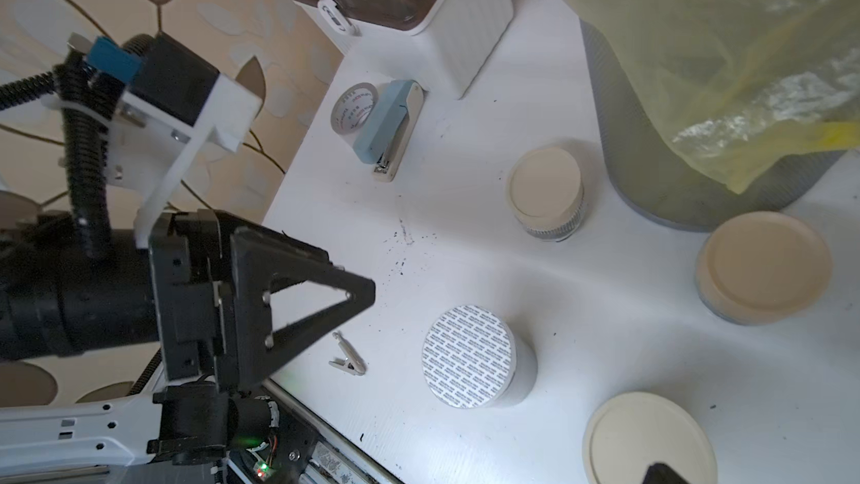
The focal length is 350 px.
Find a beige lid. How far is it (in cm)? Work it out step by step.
Pixel: (545, 194)
Edge pixels: (537, 150), (552, 229)
Apparent size = sqrt((552 - 537)**2 + (229 - 150)**2) = 80 px
Real size ~ 8.3 cm
Distance = focal length * real size / apparent size = 350 * 8.3 / 80 = 36.3 cm
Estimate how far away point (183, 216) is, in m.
0.184
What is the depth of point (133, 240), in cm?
17.5
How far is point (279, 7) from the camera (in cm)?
67.8
